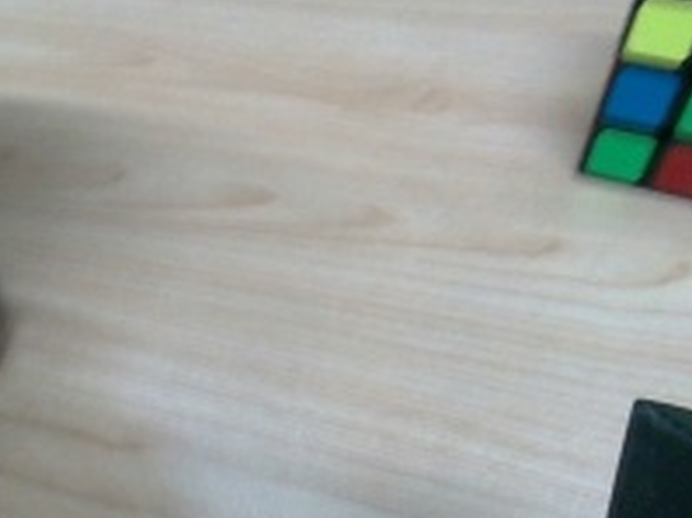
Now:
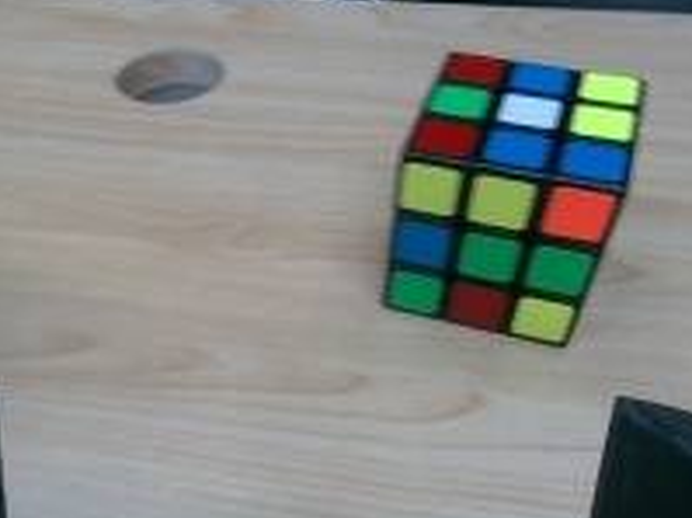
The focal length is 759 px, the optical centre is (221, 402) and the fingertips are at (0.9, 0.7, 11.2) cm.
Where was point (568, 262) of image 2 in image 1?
out of view
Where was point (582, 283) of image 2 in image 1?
out of view
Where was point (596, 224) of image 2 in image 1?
out of view
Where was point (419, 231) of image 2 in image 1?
[641, 80]
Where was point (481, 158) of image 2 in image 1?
out of view
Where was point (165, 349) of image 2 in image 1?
[346, 206]
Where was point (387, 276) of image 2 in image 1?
[591, 136]
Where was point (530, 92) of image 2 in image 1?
out of view
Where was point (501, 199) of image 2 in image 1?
out of view
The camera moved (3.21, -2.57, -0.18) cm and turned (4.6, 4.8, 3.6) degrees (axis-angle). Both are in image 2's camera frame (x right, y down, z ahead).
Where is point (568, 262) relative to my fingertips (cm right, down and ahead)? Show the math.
Match in image 1: out of view, so can't triangulate
Depth ≈ 19.8 cm
Right of the camera = (x − centre x) × depth / focal length = (568 − 221) × 19.8 / 759 = 9.1 cm
Down from the camera = (y − centre y) × depth / focal length = (262 − 402) × 19.8 / 759 = -3.7 cm
Offset = (right, down, depth) − fingertips = (9.1, -3.7, 19.8) − (0.9, 0.7, 11.2) = (8.2, -4.4, 8.6) cm
Would the fingertips close on that exact spot? no
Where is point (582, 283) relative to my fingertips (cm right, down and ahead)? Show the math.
Match in image 1: out of view, so can't triangulate
Depth ≈ 20.1 cm
Right of the camera = (x − centre x) × depth / focal length = (582 − 221) × 20.1 / 759 = 9.6 cm
Down from the camera = (y − centre y) × depth / focal length = (283 − 402) × 20.1 / 759 = -3.2 cm
Offset = (right, down, depth) − fingertips = (9.6, -3.2, 20.1) − (0.9, 0.7, 11.2) = (8.7, -3.9, 8.9) cm
Would the fingertips close on that exact spot? no
